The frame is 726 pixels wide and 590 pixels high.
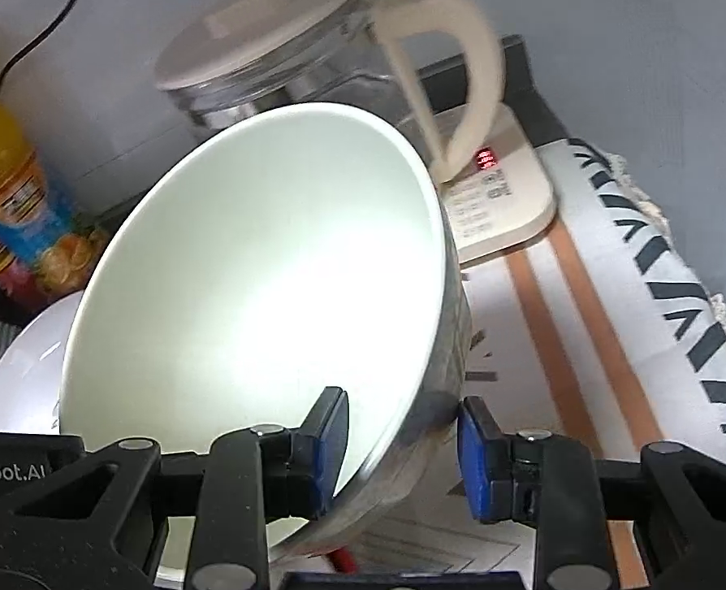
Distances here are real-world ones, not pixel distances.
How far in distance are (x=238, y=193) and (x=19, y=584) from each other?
164mm

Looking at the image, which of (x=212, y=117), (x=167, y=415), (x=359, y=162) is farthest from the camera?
(x=212, y=117)

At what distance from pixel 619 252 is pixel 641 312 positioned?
0.050 meters

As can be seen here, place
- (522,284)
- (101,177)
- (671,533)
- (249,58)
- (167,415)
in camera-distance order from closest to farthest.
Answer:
1. (671,533)
2. (167,415)
3. (249,58)
4. (522,284)
5. (101,177)

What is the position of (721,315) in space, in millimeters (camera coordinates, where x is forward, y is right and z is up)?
(319, 215, -15)

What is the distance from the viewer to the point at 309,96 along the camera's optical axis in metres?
0.326

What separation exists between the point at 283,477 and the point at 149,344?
4.70 inches

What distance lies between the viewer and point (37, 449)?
0.392 feet

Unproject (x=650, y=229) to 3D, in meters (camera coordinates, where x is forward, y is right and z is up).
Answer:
(0.367, 0.190, 0.042)

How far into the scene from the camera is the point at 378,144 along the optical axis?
6.48 inches

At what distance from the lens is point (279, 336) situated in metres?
0.210

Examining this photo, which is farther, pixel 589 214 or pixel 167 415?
pixel 589 214

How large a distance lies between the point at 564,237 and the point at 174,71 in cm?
27.4

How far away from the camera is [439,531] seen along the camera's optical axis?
30.2 cm

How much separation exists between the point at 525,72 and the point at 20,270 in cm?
52.3

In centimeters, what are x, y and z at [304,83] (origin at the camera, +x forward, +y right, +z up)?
(32.1, -3.4, 11.7)

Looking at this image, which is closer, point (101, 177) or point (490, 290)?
point (490, 290)

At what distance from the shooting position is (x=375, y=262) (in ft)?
0.632

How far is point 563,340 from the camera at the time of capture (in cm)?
34.6

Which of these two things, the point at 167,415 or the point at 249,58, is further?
the point at 249,58

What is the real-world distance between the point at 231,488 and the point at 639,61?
59.6cm

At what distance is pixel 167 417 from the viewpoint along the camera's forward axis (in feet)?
0.650

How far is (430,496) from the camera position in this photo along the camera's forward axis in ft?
1.035
